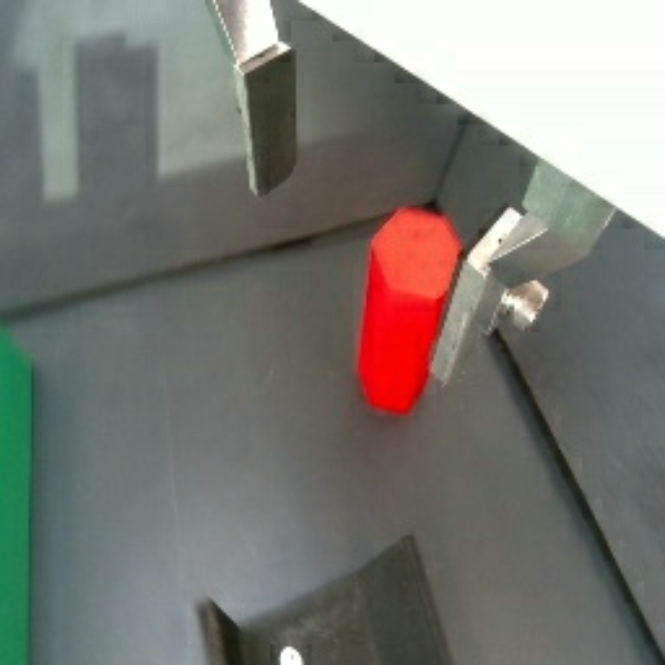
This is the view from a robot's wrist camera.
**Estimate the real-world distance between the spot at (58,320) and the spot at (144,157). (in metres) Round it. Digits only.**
0.12

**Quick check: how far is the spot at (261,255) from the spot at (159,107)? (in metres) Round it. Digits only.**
0.11

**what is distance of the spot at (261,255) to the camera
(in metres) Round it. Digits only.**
0.35

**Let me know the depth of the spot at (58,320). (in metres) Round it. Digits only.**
0.32

